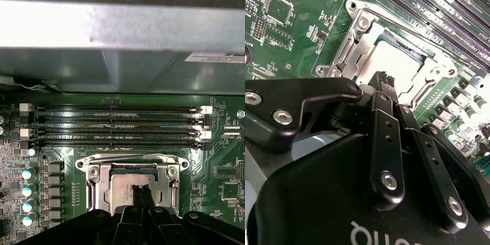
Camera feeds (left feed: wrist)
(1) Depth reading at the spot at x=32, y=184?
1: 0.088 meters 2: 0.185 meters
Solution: 2
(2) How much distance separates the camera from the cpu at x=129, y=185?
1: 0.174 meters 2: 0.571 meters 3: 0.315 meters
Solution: 1
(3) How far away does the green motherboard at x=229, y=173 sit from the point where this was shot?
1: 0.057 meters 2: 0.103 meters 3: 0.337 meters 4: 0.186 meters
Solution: 4
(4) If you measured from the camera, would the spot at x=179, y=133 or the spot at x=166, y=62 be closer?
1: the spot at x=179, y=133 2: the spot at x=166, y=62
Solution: 2
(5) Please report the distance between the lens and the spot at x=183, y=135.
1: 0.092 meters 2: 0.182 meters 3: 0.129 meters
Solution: 2
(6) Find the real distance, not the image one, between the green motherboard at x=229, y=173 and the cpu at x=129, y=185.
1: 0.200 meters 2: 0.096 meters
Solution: 2
